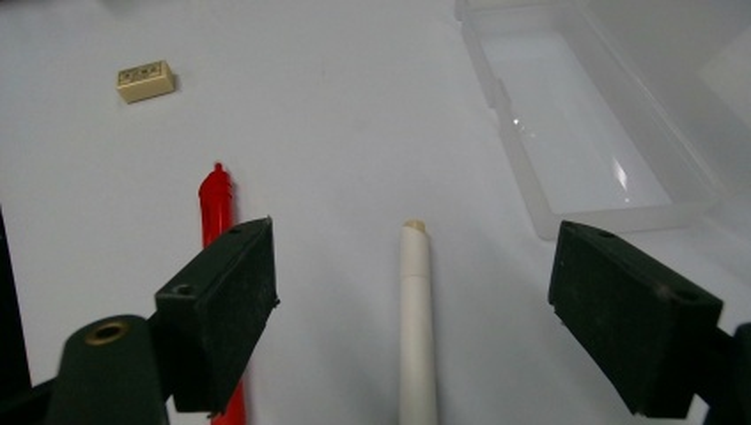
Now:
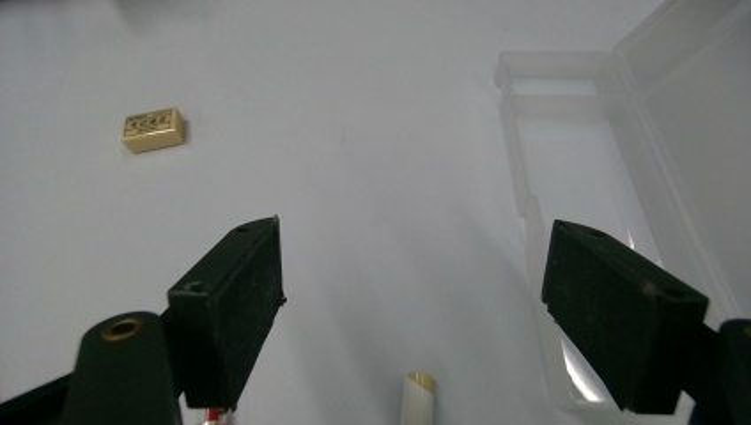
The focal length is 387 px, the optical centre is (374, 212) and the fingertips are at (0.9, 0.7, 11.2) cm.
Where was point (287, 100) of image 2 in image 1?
[268, 48]
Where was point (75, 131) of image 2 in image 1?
[69, 93]
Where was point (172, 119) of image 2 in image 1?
[162, 69]
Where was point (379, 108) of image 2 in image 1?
[353, 46]
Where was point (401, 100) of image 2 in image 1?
[372, 38]
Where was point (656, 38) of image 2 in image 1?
out of view
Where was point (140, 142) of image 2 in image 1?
[133, 93]
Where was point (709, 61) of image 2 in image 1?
out of view
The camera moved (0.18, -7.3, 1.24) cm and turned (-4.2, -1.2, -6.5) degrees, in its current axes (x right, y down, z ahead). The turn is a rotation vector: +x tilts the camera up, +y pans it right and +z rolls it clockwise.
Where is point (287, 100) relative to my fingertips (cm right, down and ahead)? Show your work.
Same point in image 1: (268, 48)
Lens distortion: small
Corrected for the turn = (268, 48) rotated by (4.2, 1.2, 6.5) degrees = (294, 3)
Shift in y = 3 - 100 = -97 px
Pixels from centre = 3 - 212 = -209 px
Depth = (focal length * move down - pixels from centre * move ahead) / shift = (387 * (-7.3) - (-209) * 1.24) / (-97) = (-2825.1 - (-259.16)) / (-97) = -2565.94 / (-97) = 26.5 cm
Right of the camera = (x - centre x) * depth / focal length = (287 - 374) * 26.5 / 387 = -6.0 cm
Down from the camera = (y - centre y) * depth / focal length = (100 - 212) * 26.5 / 387 = -7.7 cm
Offset = (right, down, depth) - fingertips = (-6.0, -7.7, 26.5) - (0.9, 0.7, 11.2) = (-6.9, -8.4, 15.3) cm
Would the fingertips close on that exact spot? no
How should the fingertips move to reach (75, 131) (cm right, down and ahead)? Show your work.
Same point in image 1: (69, 93)
Lens distortion: small
Corrected for the turn = (69, 93) rotated by (4.2, 1.2, 6.5) degrees = (91, 29)
Shift in y = 29 - 131 = -102 px
Pixels from centre = 29 - 212 = -183 px
Depth = (focal length * move down - pixels from centre * move ahead) / shift = (387 * (-7.3) - (-183) * 1.24) / (-102) = (-2825.1 - (-226.92)) / (-102) = -2598.18 / (-102) = 25.5 cm
Right of the camera ~ -20.0 cm
Down from the camera ~ -5.4 cm
Offset = (right, down, depth) - fingertips = (-20.0, -5.4, 25.5) - (0.9, 0.7, 11.2) = (-20.9, -6.1, 14.3) cm
Would the fingertips close on that exact spot? no
